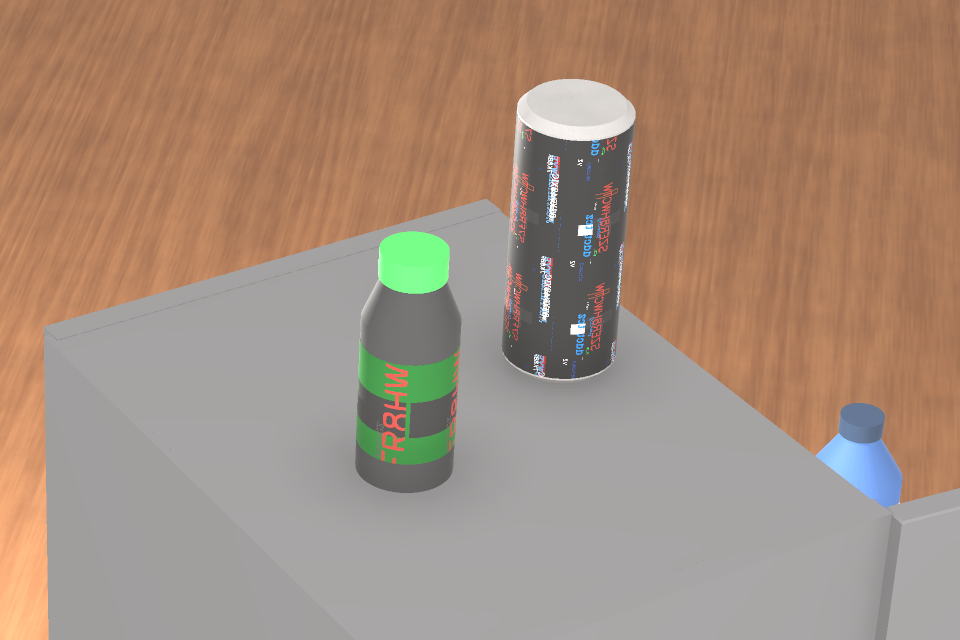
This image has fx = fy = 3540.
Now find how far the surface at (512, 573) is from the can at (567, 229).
approximately 0.17 metres
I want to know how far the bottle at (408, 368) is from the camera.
approximately 1.51 metres
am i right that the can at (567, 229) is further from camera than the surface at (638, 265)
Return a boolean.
false
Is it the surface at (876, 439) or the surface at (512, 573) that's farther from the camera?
the surface at (876, 439)
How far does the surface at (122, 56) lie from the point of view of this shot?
approximately 3.08 metres
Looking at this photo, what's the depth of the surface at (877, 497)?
approximately 2.36 metres
